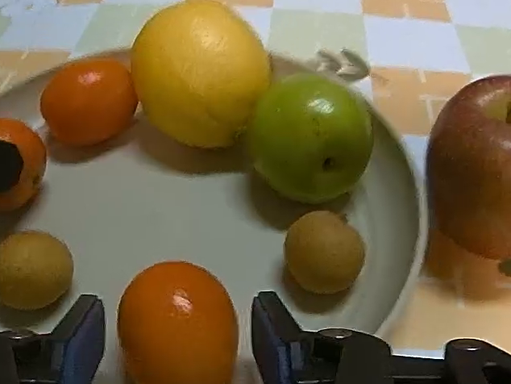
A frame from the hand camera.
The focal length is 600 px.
If the camera's view of one object were obstructed by the other after lining them up, which would be doing the obstructing, the orange at 178,332 or the green apple? The orange.
A helper must lay a rope straight from the camera to one object. Which requires the shortest rope, the orange at 178,332 or the green apple? The orange.
Ranking the objects by how close they appear to the image's bottom edge, closest first, does the orange at 178,332 rank above the lemon? Yes.
To move the orange at 178,332 farther from the middle of the picture, which way would it have to go, right or left? Left.
If you listed the objects in the order a Hebrew reader scans a line, which comes last, the green apple or the lemon? The lemon.
In image coordinates where y increases downward, which object has the smaller y value: the green apple or the lemon? The lemon.
